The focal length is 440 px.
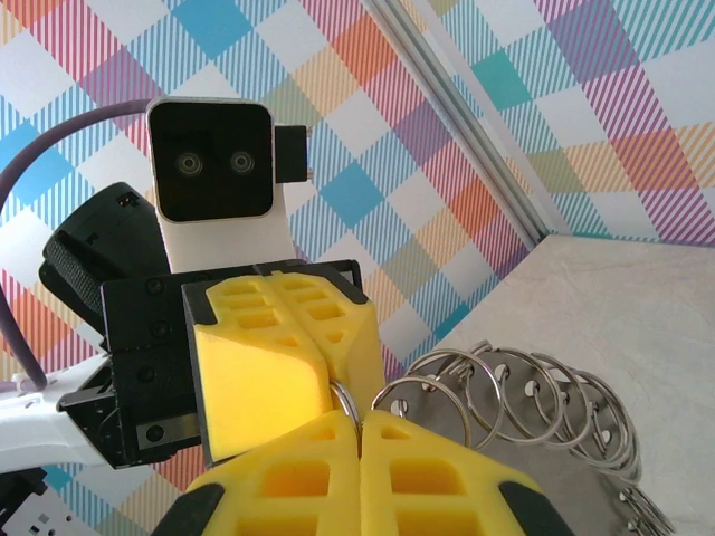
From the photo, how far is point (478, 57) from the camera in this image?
67.4cm

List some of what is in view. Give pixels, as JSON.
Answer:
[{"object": "keyring", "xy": [525, 402]}]

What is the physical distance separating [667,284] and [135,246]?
0.610 metres

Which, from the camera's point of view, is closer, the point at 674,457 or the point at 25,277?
the point at 674,457

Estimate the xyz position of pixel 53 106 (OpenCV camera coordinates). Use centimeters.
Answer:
(-43.3, -23.6, 63.0)

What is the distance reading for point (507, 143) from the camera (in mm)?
772

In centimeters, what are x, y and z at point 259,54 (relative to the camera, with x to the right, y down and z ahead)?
(-14.8, -34.6, 70.0)

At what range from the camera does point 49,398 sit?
28.2 centimetres

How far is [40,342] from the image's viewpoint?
66.4 cm

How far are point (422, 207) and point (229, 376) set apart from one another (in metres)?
0.743

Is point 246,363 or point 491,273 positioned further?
point 491,273

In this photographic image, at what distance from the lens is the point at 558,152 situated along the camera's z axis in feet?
2.247

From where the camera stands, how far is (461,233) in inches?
33.28

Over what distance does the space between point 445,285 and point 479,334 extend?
148mm

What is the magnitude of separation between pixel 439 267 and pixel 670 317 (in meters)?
0.394

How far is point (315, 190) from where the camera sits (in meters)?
0.753

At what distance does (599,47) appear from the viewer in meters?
0.506

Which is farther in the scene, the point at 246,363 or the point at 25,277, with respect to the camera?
the point at 25,277
